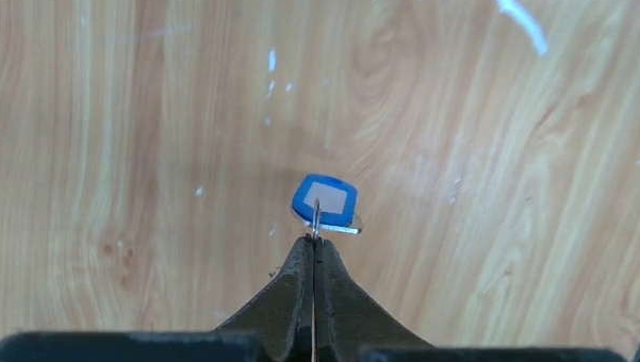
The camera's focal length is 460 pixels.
The spot at pixel [440, 51] is how far from the camera?
a: 11.7 cm
b: 19.8 cm
-> b: 19.8 cm
The spot at pixel [114, 82] is how far from the camera?
a: 10.0 cm
b: 42.6 cm
c: 87.9 cm
d: 20.6 cm
-> d: 20.6 cm
The spot at pixel [458, 29] is how far from the camera?
a: 9.6 cm
b: 19.5 cm
-> b: 19.5 cm
The spot at pixel [464, 49] is how far from the camera?
a: 6.9 cm
b: 19.8 cm
c: 11.7 cm
-> b: 19.8 cm
The spot at pixel [310, 331] is how far from the camera?
a: 7.8 cm
b: 12.2 cm
-> a: 7.8 cm
The spot at pixel [13, 155] is how far from the camera?
a: 21.8 cm
b: 156.5 cm
c: 81.1 cm
d: 42.0 cm
-> a: 21.8 cm
